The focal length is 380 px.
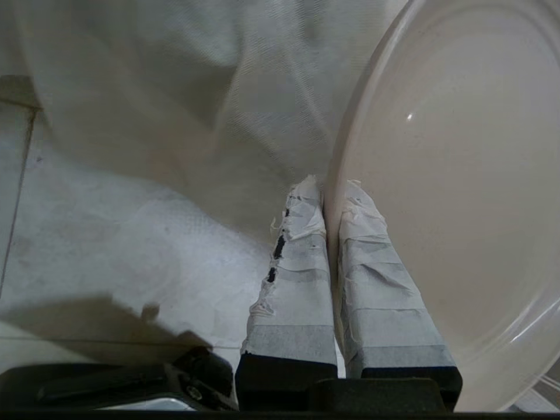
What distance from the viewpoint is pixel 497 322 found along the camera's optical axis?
0.644 ft

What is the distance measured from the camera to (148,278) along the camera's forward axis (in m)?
0.611

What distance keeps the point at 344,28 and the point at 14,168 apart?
0.535 m

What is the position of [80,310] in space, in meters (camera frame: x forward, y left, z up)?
(0.583, 0.301, -0.153)

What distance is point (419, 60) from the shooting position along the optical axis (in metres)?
0.157

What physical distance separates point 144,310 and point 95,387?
219 mm

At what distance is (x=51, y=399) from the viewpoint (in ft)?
1.274

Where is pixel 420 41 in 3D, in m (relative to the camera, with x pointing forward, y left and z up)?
(0.151, -0.057, 0.068)

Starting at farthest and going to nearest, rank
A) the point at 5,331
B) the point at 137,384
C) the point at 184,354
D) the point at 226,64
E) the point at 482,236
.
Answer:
the point at 184,354
the point at 5,331
the point at 137,384
the point at 482,236
the point at 226,64

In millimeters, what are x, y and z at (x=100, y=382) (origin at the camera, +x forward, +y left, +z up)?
(407, 191, -184)

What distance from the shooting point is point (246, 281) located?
66.5 centimetres

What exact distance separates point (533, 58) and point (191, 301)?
0.582 meters

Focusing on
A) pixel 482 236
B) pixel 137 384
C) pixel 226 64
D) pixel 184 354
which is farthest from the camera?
pixel 184 354

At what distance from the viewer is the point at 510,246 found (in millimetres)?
199

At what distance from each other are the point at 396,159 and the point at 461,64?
5.2cm

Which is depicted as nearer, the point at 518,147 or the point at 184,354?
the point at 518,147

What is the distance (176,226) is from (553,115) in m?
0.528

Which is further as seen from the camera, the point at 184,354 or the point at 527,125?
the point at 184,354

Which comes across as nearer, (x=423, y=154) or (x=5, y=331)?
(x=423, y=154)

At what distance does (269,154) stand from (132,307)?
1.692 feet

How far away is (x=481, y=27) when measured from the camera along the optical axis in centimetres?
16.3

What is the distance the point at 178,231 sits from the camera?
2.019 feet

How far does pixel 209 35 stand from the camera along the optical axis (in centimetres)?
15.6
